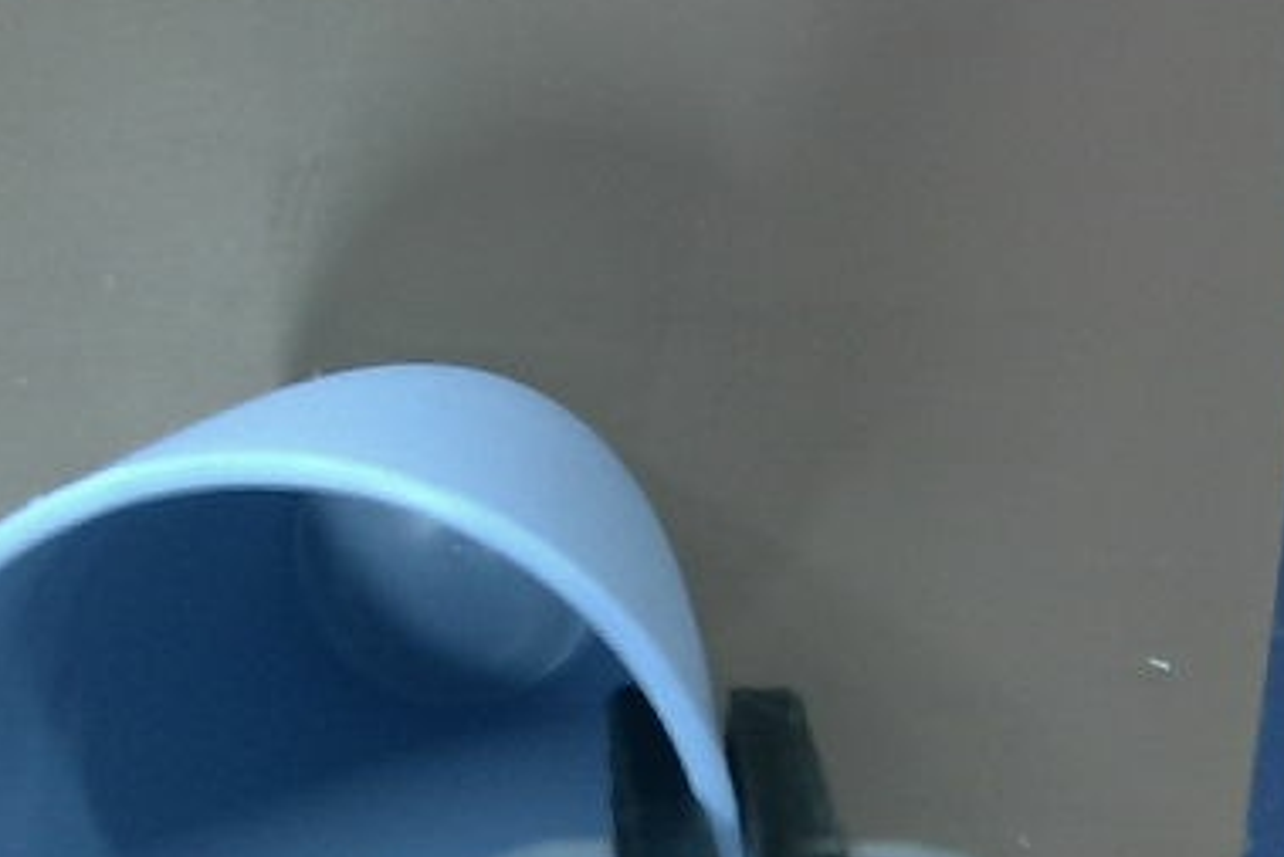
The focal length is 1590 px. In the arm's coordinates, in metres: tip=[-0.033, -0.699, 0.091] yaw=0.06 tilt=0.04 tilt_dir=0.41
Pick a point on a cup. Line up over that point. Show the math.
Cup: at (293, 662)
Where the gripper would land: (711, 789)
Offset right in the image: about -0.055 m
Offset up in the image: about -0.009 m (measured parallel to the ground, though from here the point appears above the landing spot)
Image right, in the arm's axes = (cos(yaw), sin(yaw)) = (cos(0.06), sin(0.06)) = (0.998, 0.060)
Image up, in the arm's axes = (-sin(yaw), cos(yaw)) = (-0.060, 0.998)
Move = offset right * image right + offset up * image up = -0.055 * (0.998, 0.060) + (-0.009) * (-0.060, 0.998) = (-0.054, -0.012) m
Target = tip + move = (-0.033, -0.699) + (-0.054, -0.012) = (-0.087, -0.711) m
Length of the move = sqrt((-0.054)^2 + (-0.012)^2) = 0.055 m
Lined up already (within 0.02 m)? 0.055 >= 0.02, so no
